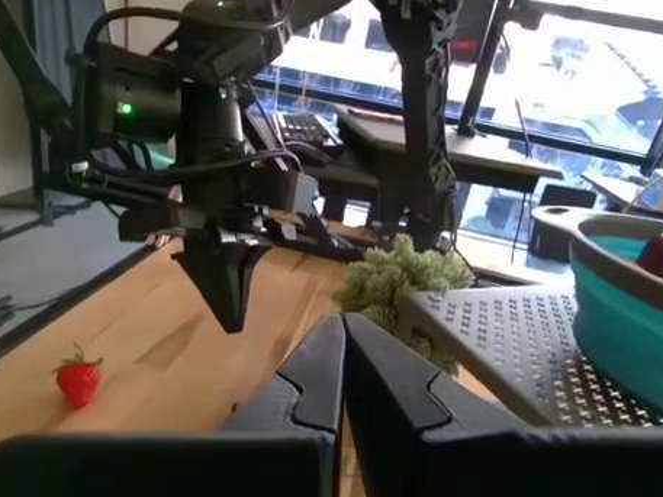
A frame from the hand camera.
Q: How big is the depth gap between the spot at pixel 537,176 and the spot at pixel 138,251, in millimetres? Tell me briefly.
A: Looks like 444 mm.
Q: From where this photo was taken, how far away is the spot at pixel 108,386, in millimetres? Answer in a sentence.
A: Its depth is about 382 mm.
Q: Estimate how far from the lens the spot at pixel 198,477 is. (Unit: millimetres) Answer in a sentence.
A: That's 34 mm.
Q: Who's farther from the camera here, the spot at pixel 198,84 or the spot at pixel 398,25? Answer in a sentence.
A: The spot at pixel 398,25 is the more distant one.
Q: distance from camera to the spot at pixel 592,116, in millimetres? Tell me briefly.
A: Maybe 3380 mm.
Q: Between the spot at pixel 138,251 and the spot at pixel 198,84, how far is it, in millimetres? Tell me briefly.
A: Roughly 332 mm in a straight line.
